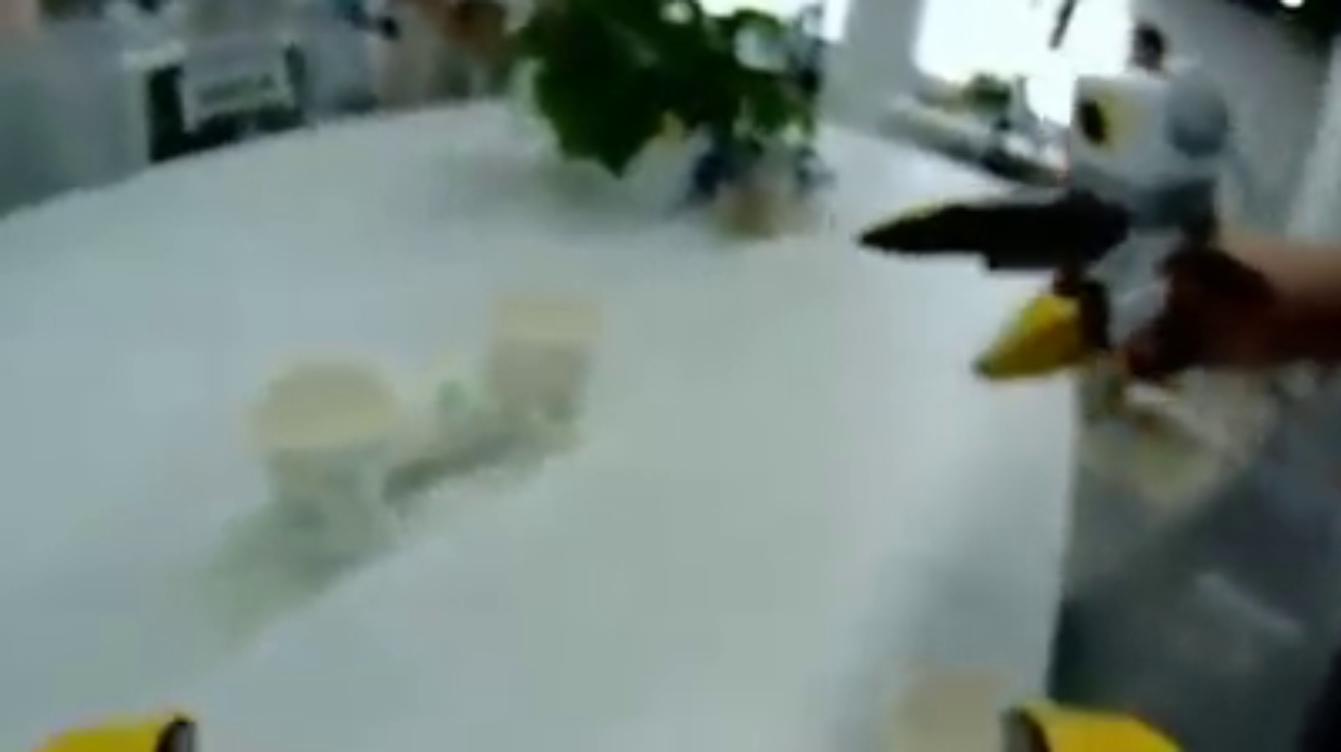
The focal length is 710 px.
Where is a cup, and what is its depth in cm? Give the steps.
Location: (326, 416)
Endpoints: (326, 362), (326, 553)
Size in the image = 553 - 362 = 191 px
Real size: about 9.6 cm
Depth = focal length * real size / size in the image = 710 * 9.6 / 191 = 35.7 cm
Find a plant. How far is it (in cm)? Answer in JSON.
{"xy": [630, 65], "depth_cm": 70.0}
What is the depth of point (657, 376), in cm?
54.0
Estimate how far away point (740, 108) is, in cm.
77.2
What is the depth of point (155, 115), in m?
2.210
